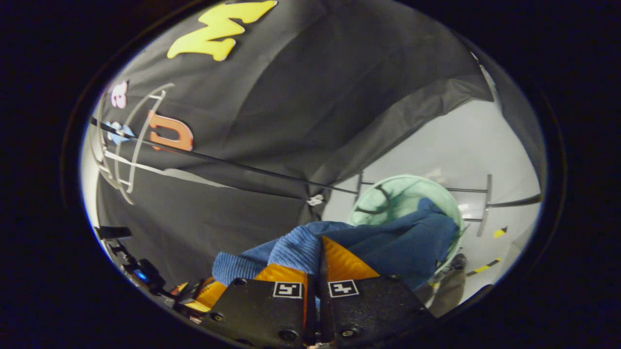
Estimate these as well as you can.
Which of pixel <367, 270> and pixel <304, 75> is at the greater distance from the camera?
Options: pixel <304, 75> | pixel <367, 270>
pixel <304, 75>
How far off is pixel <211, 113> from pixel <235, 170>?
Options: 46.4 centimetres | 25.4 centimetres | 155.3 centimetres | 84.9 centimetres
46.4 centimetres
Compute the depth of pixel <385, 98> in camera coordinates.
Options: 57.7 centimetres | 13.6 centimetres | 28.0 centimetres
57.7 centimetres
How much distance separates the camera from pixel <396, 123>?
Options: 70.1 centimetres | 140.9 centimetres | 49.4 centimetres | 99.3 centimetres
70.1 centimetres
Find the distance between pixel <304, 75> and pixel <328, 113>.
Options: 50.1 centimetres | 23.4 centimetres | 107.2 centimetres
23.4 centimetres
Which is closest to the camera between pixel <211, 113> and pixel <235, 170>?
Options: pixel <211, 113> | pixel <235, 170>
pixel <211, 113>
